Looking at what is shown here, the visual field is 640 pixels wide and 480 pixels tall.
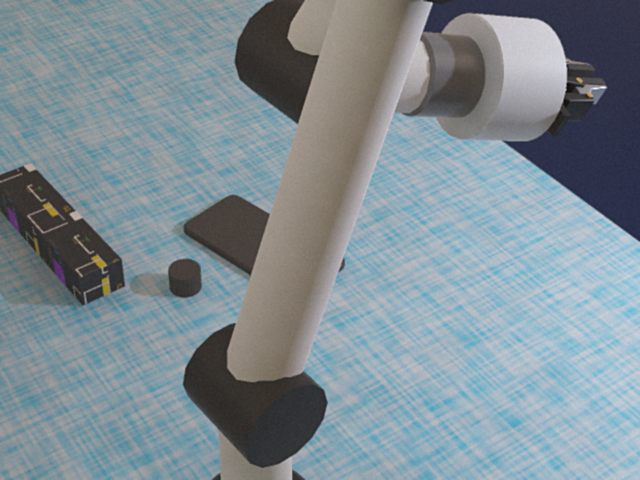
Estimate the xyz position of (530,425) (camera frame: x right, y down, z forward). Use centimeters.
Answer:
(17.1, 15.0, 92.2)

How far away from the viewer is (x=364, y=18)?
60.3cm

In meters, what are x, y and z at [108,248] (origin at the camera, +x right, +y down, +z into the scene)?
(-0.191, 0.008, 1.027)

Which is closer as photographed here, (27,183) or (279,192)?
(279,192)

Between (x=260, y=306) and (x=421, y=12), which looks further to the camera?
(x=260, y=306)

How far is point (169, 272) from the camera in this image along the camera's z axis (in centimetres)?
102.3

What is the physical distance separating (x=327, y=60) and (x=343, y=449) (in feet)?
1.252

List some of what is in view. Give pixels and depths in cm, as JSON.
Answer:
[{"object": "cap", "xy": [185, 278], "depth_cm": 101.7}]

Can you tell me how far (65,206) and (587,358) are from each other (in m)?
0.497

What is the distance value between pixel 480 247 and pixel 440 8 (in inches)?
79.78

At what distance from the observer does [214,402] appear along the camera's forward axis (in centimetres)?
71.9

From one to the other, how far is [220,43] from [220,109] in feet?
0.471

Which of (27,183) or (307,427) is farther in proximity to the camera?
(27,183)

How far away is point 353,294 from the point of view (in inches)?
40.86

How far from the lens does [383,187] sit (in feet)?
3.812

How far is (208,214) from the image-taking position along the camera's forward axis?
3.640ft

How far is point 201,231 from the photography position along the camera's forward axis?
3.574 feet

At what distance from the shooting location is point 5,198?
108.6cm
